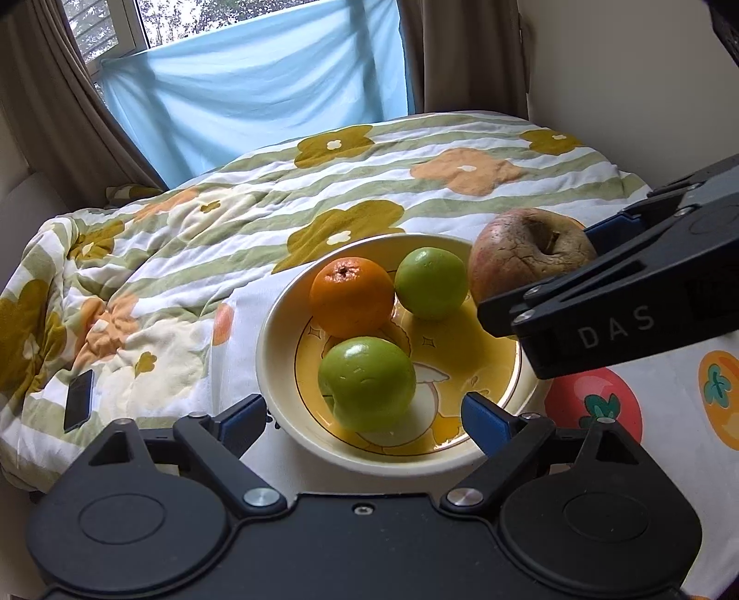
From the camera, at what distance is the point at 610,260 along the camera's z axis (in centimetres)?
8.1

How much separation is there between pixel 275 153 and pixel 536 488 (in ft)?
4.021

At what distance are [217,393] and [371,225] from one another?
0.522 meters

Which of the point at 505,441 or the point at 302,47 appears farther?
the point at 302,47

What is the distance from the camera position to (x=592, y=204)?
0.629m

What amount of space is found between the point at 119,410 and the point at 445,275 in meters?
0.560

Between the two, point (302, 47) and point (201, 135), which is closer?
point (302, 47)

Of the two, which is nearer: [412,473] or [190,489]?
[190,489]

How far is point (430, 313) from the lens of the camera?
0.235 metres

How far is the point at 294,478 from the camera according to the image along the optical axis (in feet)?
0.640

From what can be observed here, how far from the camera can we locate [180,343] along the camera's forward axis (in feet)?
1.853

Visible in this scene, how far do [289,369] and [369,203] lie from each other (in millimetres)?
582

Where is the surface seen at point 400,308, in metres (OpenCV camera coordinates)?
(0.029, -0.009, 0.268)

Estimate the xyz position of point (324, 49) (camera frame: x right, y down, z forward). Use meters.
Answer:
(-0.166, -1.138, 1.113)

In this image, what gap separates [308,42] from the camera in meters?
1.076

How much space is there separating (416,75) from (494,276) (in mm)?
1470

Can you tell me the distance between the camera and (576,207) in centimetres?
62.6

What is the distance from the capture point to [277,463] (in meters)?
0.203

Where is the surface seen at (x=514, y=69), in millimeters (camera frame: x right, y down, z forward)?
(654, -1086, 1091)

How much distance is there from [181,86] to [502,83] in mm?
1392

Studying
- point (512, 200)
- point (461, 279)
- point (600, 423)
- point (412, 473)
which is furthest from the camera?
point (512, 200)

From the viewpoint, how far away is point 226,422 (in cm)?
11.0

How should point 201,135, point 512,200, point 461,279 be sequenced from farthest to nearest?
1. point 201,135
2. point 512,200
3. point 461,279
